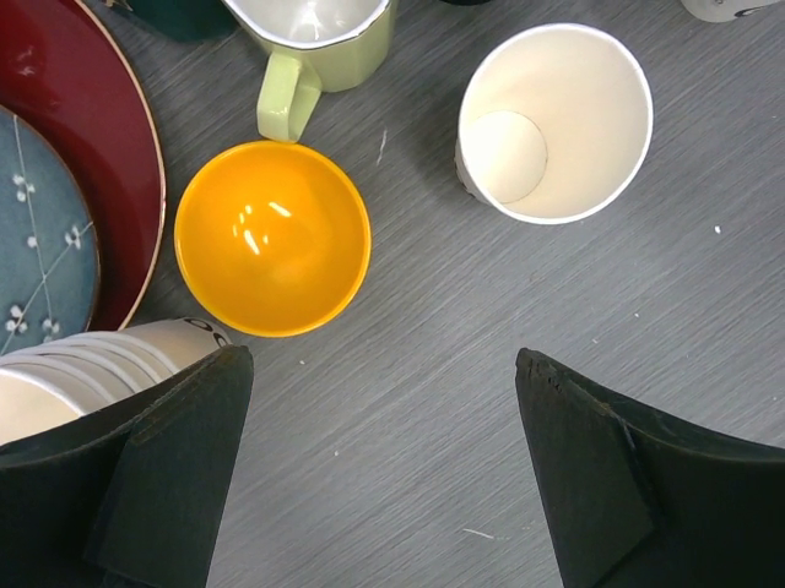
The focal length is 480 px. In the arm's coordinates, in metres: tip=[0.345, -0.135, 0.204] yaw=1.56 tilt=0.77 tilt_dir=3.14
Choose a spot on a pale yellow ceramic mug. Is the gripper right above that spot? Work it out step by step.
Pale yellow ceramic mug: at (325, 45)
Going straight down, the gripper lands at: (386, 294)
Gap right in the image ≈ -0.025 m
Gap up in the image ≈ 0.121 m
Image right, in the arm's axes = (cos(yaw), sin(yaw)) = (cos(1.56), sin(1.56)) = (0.011, 1.000)
Image up, in the arm's axes = (-sin(yaw), cos(yaw)) = (-1.000, 0.011)
Move = gap right × image right + gap up × image up = -0.025 × (0.011, 1.000) + 0.121 × (-1.000, 0.011) = (-0.121, -0.024) m
New position = tip + move = (0.345, -0.135) + (-0.121, -0.024) = (0.224, -0.159) m
Length of the move = √((-0.121)² + (-0.024)²) = 0.123 m
Lined up (within 0.02 m)? 0.123 ≥ 0.02, so no
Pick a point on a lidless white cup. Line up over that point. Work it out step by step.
Lidless white cup: at (557, 116)
Going straight down, the gripper lands at: (386, 294)
Gap right in the image ≈ 0.102 m
Gap up in the image ≈ 0.111 m
Image right, in the arm's axes = (cos(yaw), sin(yaw)) = (cos(1.56), sin(1.56)) = (0.011, 1.000)
Image up, in the arm's axes = (-sin(yaw), cos(yaw)) = (-1.000, 0.011)
Move = gap right × image right + gap up × image up = 0.102 × (0.011, 1.000) + 0.111 × (-1.000, 0.011) = (-0.110, 0.103) m
New position = tip + move = (0.345, -0.135) + (-0.110, 0.103) = (0.235, -0.032) m
Length of the move = √((-0.110)² + 0.103²) = 0.151 m
Lined up to begin with (within 0.02 m)? 0.151 ≥ 0.02, so no
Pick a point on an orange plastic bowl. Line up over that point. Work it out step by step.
Orange plastic bowl: at (274, 226)
Going straight down, the gripper lands at: (386, 294)
Gap right in the image ≈ -0.071 m
Gap up in the image ≈ 0.046 m
Image right, in the arm's axes = (cos(yaw), sin(yaw)) = (cos(1.56), sin(1.56)) = (0.011, 1.000)
Image up, in the arm's axes = (-sin(yaw), cos(yaw)) = (-1.000, 0.011)
Move = gap right × image right + gap up × image up = -0.071 × (0.011, 1.000) + 0.046 × (-1.000, 0.011) = (-0.047, -0.070) m
New position = tip + move = (0.345, -0.135) + (-0.047, -0.070) = (0.298, -0.205) m
Length of the move = √((-0.047)² + (-0.070)²) = 0.084 m
Lined up to begin with (within 0.02 m)? 0.084 ≥ 0.02, so no
